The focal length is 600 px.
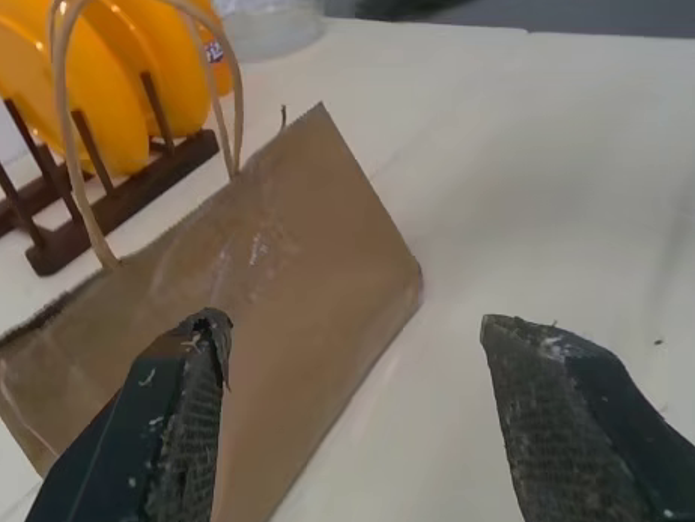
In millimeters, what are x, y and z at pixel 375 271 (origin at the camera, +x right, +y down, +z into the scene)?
(14, 6, 321)

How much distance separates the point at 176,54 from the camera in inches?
18.12

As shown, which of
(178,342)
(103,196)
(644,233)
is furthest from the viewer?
(103,196)

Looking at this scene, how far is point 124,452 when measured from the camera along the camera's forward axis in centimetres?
6.2

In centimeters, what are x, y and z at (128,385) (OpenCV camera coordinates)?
(-2.8, 1.6, 7.2)

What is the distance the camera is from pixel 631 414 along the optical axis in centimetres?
6.9

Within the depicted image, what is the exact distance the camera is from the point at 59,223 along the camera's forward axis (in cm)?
48.7

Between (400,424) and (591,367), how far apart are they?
0.754 feet

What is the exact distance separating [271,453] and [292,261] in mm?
89

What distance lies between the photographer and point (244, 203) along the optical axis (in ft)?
0.867

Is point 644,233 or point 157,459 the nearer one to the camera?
point 157,459

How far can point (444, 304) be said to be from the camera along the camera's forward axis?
14.04 inches

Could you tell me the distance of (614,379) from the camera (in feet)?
0.247

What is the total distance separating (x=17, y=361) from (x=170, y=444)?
0.485 feet

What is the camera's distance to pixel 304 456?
279mm

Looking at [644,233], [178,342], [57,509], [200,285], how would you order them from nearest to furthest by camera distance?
[57,509] → [178,342] → [200,285] → [644,233]

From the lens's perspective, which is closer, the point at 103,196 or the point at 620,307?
the point at 620,307

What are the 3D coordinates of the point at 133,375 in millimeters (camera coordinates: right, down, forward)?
(-28, 15, 74)

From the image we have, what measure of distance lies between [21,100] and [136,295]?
13.79 inches

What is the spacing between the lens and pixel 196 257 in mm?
244

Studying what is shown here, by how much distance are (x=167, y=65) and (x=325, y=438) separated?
0.325 metres

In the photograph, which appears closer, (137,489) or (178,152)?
(137,489)

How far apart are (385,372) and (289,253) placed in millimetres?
91
